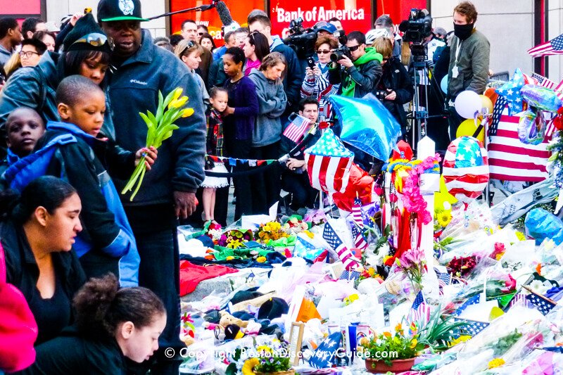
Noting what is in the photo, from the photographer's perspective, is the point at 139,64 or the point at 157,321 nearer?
the point at 157,321

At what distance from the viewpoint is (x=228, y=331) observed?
32.7 feet

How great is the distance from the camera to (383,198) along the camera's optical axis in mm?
12627

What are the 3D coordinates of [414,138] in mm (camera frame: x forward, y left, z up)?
(19261, -1395, 515)

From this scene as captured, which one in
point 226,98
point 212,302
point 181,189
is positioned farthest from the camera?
point 226,98

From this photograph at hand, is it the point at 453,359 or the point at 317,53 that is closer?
the point at 453,359

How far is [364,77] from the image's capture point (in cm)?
1805

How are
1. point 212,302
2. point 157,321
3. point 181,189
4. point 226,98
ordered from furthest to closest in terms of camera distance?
point 226,98 → point 212,302 → point 181,189 → point 157,321

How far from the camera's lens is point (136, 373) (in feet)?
24.4

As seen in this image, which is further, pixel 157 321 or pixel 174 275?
pixel 174 275

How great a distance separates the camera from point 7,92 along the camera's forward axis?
8140 millimetres

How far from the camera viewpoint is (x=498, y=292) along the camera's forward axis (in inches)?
427

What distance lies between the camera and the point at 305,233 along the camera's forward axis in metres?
13.7

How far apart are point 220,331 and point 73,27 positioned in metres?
2.34

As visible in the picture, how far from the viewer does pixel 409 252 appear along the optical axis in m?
10.8

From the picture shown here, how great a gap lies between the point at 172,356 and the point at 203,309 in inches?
110

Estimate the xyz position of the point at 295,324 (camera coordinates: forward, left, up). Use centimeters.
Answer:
(932, -7, -69)

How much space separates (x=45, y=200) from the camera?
21.4 ft

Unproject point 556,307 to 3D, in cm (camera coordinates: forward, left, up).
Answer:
(964, -144, -63)

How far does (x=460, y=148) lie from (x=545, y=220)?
122 centimetres

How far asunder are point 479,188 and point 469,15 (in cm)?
505

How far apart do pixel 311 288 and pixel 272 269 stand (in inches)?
67.4

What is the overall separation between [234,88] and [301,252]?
4.38 meters
